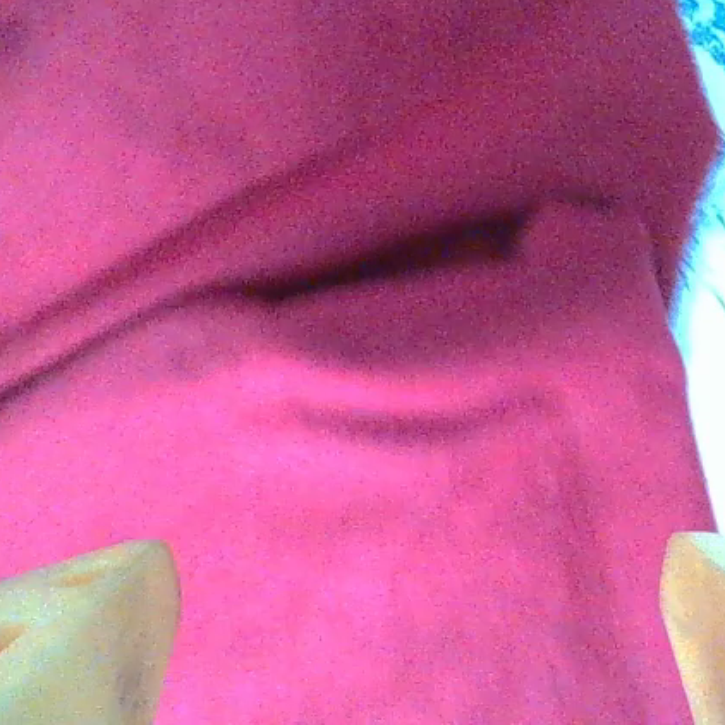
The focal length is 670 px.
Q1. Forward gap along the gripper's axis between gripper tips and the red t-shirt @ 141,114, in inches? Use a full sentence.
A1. The forward offset of the red t-shirt @ 141,114 from the gripper's fingertips along the approach axis is 3.7 in.

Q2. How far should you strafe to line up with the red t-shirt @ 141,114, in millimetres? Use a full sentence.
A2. Laterally, the red t-shirt @ 141,114 lies away from the gripper tips by 64 mm left.

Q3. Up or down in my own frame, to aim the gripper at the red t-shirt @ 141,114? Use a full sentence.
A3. In gripper coordinates, the vertical direction toward the red t-shirt @ 141,114 is up.

